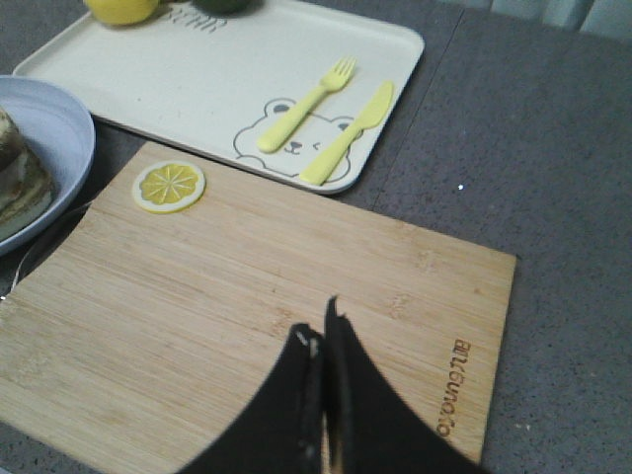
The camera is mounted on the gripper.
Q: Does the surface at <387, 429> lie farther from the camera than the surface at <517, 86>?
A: No
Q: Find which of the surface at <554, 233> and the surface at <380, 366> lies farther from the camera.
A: The surface at <554, 233>
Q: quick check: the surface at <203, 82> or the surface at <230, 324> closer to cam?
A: The surface at <230, 324>
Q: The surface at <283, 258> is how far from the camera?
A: About 14 inches
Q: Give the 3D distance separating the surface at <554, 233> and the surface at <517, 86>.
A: About 8 inches
